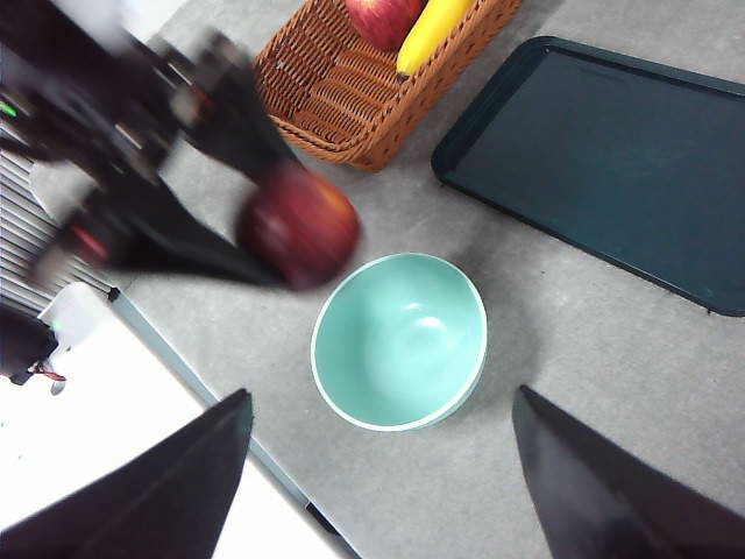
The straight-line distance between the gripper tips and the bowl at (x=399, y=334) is 27 centimeters.
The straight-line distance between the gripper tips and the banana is 39 centimeters.
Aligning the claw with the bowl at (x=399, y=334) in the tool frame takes 1 centimeter right and 11 centimeters down.
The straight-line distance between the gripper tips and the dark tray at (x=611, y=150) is 34 centimeters.
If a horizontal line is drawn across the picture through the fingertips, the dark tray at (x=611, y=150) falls above it.
